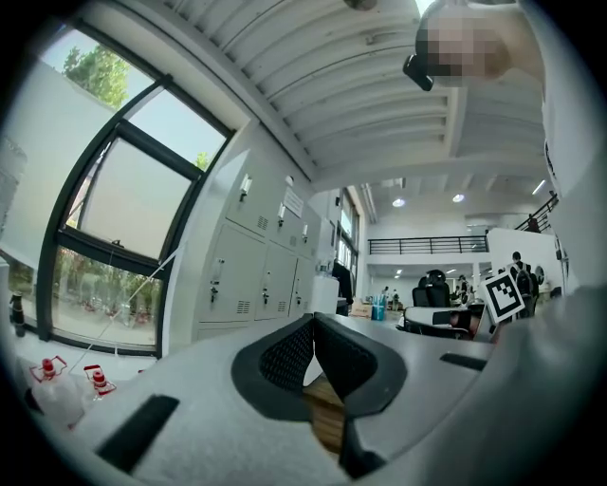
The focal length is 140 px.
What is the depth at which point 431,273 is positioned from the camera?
1.33m

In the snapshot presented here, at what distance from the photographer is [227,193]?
1.991 feet

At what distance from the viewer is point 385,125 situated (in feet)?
4.04

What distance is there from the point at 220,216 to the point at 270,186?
1.254ft

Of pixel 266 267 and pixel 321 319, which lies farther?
pixel 266 267

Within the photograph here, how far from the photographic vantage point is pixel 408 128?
1.16m

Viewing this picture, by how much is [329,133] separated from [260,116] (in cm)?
82.8

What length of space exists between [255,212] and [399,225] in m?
6.76

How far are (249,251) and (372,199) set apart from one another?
583.8cm

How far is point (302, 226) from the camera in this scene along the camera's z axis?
3.646 ft

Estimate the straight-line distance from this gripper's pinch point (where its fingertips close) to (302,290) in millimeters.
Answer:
1024

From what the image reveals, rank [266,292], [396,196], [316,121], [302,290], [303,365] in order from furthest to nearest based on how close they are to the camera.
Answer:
1. [396,196]
2. [316,121]
3. [302,290]
4. [266,292]
5. [303,365]

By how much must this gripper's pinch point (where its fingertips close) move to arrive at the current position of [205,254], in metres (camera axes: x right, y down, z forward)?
(-0.427, -0.004, 0.407)

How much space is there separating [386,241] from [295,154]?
5.82 metres

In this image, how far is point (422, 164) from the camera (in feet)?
4.27

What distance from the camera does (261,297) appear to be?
74.1cm

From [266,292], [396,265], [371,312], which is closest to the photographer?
[266,292]

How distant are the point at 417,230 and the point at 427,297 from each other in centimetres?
517.6

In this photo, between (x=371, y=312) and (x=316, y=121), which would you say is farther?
(x=371, y=312)

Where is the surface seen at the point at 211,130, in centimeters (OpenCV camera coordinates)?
(-98.4, -116.1, 109.4)

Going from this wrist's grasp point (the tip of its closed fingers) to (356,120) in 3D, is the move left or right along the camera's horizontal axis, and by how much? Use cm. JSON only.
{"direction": "right", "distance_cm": 53.2}

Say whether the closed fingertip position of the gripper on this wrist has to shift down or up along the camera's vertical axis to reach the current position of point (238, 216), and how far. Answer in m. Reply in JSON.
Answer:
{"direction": "up", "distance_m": 0.178}

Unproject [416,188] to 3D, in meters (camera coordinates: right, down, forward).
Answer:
(3.958, -1.973, 4.280)

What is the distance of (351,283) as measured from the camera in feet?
9.26

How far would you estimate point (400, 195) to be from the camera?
488.5 cm

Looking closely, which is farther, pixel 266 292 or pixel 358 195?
pixel 358 195

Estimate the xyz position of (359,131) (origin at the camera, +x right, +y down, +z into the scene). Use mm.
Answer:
(621, -1318, 1392)
